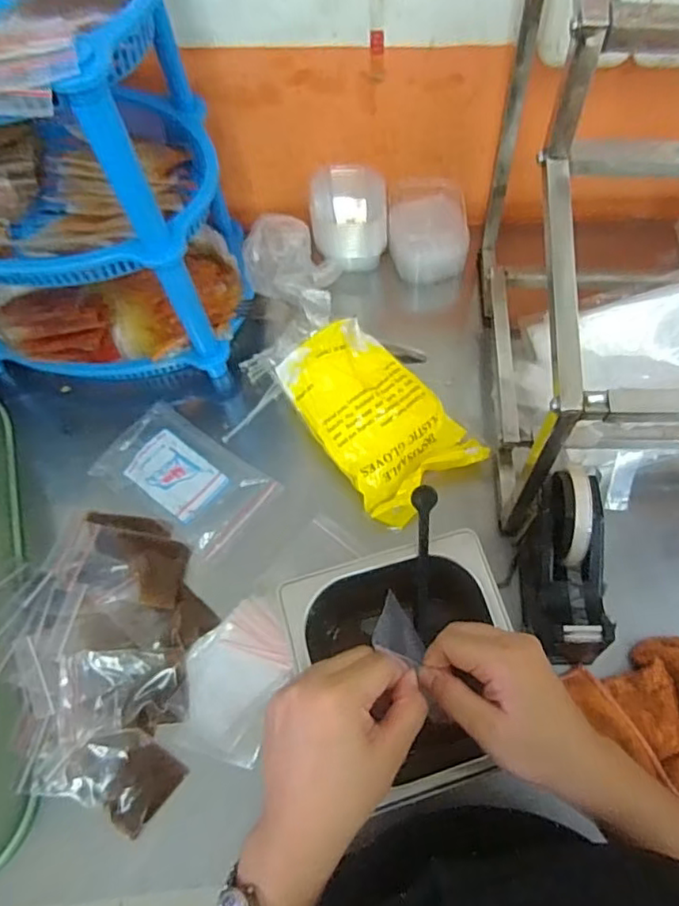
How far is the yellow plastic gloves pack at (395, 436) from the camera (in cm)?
58.2
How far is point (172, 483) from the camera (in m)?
0.577
